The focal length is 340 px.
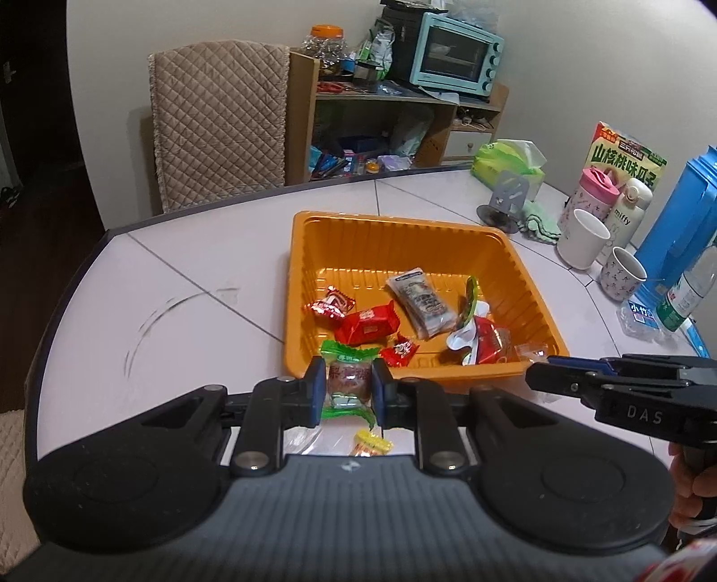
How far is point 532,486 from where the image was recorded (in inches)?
1.82

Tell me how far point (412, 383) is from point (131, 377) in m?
0.300

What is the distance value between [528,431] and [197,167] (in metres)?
1.109

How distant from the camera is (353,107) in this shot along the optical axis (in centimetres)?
132.6

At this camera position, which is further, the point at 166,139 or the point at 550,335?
the point at 166,139

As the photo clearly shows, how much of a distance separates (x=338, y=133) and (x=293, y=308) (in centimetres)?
124.9

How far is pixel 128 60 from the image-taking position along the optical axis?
74.6 centimetres

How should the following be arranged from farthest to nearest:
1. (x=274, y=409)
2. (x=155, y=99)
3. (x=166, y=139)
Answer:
(x=166, y=139)
(x=155, y=99)
(x=274, y=409)

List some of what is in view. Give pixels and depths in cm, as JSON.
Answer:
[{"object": "tabletop", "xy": [188, 287], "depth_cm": 36.5}, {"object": "green-wrapped candy", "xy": [348, 382], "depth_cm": 14.1}, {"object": "grey packet", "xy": [419, 301], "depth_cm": 36.6}]

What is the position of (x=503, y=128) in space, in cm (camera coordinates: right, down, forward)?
(68.3, -68.8, 126.4)

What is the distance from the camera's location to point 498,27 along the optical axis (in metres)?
1.034

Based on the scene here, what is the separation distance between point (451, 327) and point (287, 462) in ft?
1.084

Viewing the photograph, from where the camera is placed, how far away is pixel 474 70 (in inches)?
44.03

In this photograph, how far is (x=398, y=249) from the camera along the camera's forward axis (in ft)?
1.355

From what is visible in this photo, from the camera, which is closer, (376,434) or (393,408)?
(393,408)

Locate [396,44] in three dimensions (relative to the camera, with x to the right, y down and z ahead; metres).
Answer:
(0.171, -0.891, 1.011)

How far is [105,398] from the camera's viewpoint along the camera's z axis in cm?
24.8

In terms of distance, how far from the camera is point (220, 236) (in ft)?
1.430
